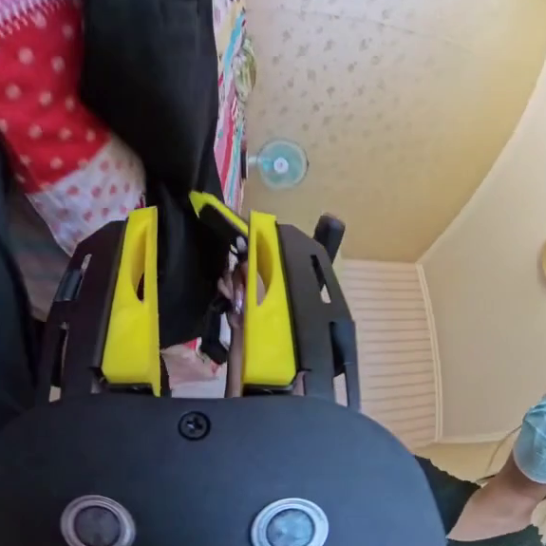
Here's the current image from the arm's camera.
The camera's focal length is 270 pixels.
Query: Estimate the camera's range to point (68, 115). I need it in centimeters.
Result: Roughly 10.6 cm from the viewpoint.
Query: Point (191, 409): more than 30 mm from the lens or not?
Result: Yes
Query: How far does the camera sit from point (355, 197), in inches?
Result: I'd say 82.8 in.
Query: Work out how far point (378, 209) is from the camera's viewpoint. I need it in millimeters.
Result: Estimated at 2227 mm.
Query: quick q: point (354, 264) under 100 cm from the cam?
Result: No
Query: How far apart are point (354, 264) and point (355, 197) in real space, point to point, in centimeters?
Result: The distance is about 97.4 cm.
